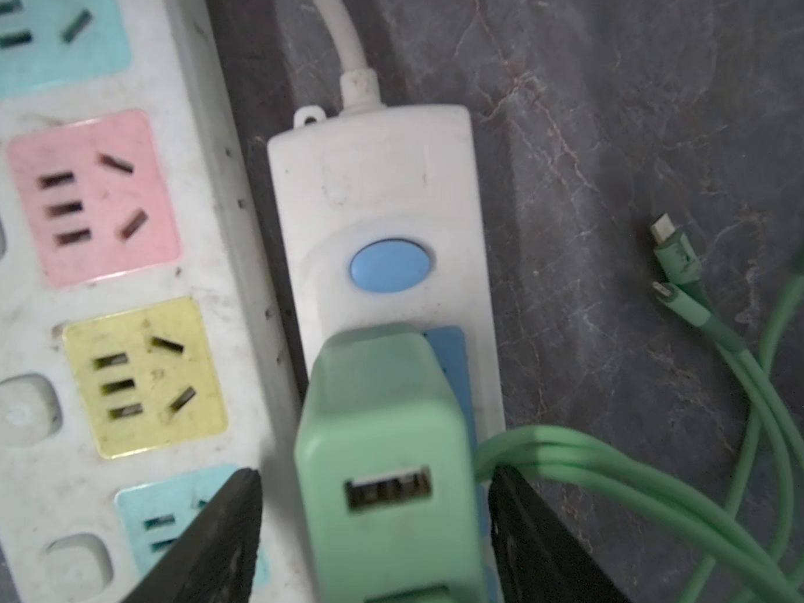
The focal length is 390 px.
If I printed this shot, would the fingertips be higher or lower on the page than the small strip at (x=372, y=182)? lower
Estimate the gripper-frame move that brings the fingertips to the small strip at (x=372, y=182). left: 0.1 inches; up: 2.5 inches; forward: 1.4 inches
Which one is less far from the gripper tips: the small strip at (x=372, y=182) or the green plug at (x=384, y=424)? green plug
